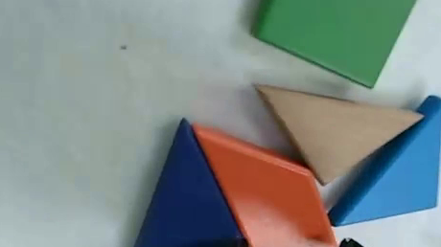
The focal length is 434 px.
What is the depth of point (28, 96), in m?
0.109
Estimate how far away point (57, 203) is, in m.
0.121
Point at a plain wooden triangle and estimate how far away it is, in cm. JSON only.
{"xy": [340, 129], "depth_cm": 11.9}
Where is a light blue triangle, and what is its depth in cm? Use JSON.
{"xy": [398, 177], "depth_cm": 13.1}
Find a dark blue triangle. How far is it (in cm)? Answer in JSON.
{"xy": [187, 221], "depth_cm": 12.2}
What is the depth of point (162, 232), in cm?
12.2
